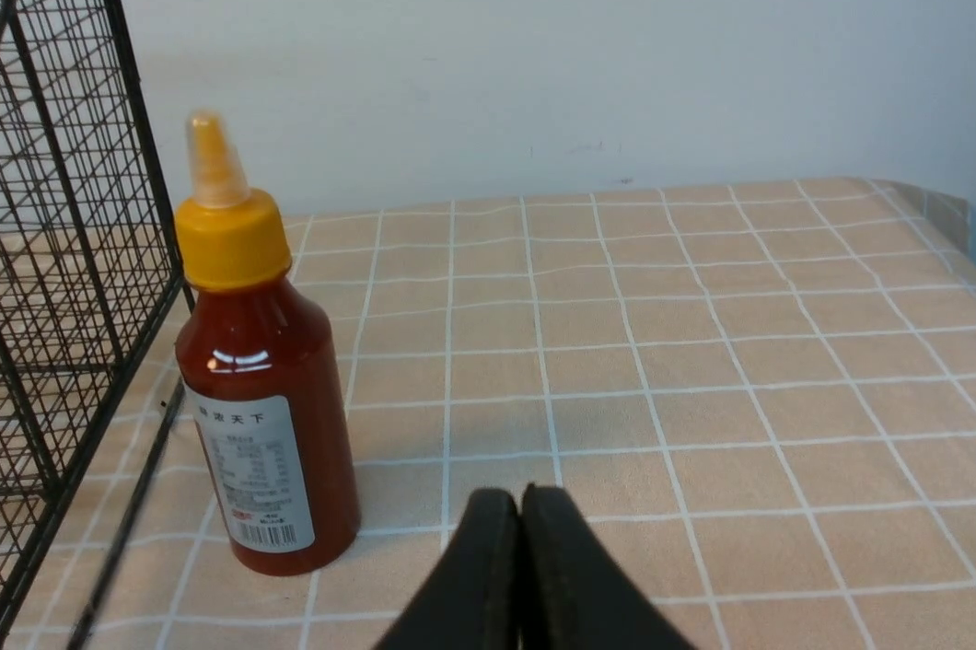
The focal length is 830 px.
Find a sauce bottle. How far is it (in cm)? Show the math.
Position in the image: (266, 393)
Endpoints: (177, 364), (329, 321)
Span in the image = sqrt((329 - 177)^2 + (364 - 321)^2) = 158 px
True span ≈ 5.0 cm
Distance = focal length * true span / span in the image = 830 * 5.0 / 158 = 26.3 cm
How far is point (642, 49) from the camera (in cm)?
54.3
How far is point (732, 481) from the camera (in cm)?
34.3
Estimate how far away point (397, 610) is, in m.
0.295
